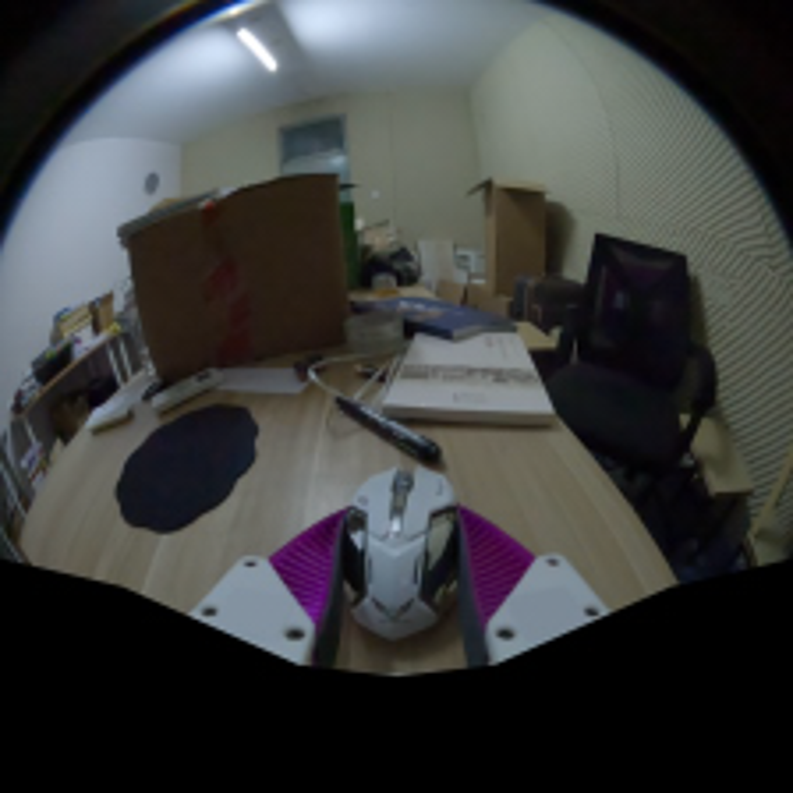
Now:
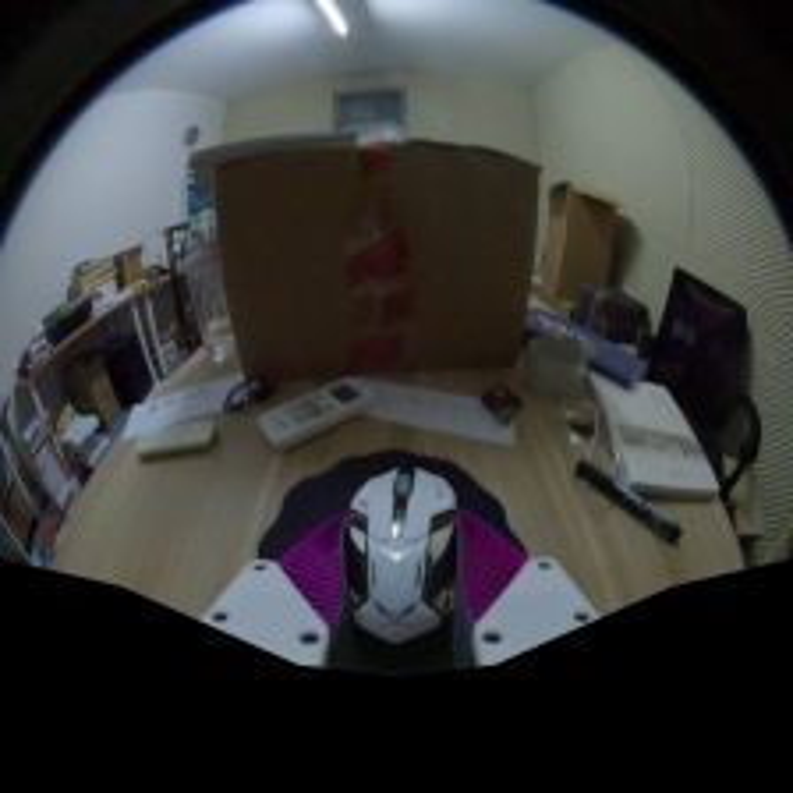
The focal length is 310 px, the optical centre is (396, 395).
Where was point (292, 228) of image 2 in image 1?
[169, 271]
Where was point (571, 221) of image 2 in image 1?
[499, 216]
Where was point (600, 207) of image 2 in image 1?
[526, 196]
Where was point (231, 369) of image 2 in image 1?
[154, 377]
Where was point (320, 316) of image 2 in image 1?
[193, 327]
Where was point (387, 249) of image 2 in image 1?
[224, 272]
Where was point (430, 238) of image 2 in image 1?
[250, 257]
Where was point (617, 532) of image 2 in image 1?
[352, 449]
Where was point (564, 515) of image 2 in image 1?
[305, 434]
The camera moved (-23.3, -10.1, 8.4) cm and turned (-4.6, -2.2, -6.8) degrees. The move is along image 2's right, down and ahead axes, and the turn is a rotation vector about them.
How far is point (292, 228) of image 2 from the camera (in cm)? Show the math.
Same point in image 1: (169, 271)
Lens distortion: too large to triangulate
Depth ≈ 30.8 cm
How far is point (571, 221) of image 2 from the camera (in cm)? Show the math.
Same point in image 1: (499, 216)
Lens distortion: too large to triangulate
Depth ≈ 146.7 cm
